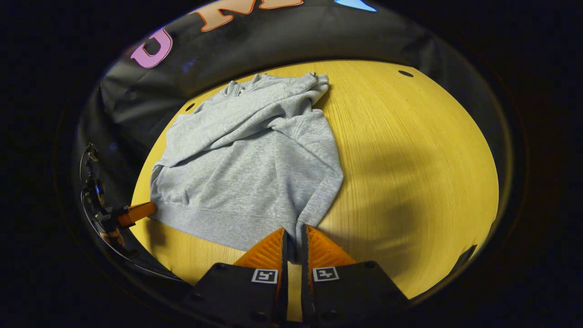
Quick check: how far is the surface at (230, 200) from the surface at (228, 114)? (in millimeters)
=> 202
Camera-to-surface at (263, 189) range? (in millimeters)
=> 174
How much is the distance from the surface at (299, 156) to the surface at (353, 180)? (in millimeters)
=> 76
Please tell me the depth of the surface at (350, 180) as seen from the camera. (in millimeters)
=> 165
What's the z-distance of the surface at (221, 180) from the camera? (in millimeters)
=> 196
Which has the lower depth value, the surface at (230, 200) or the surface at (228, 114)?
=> surface at (230, 200)
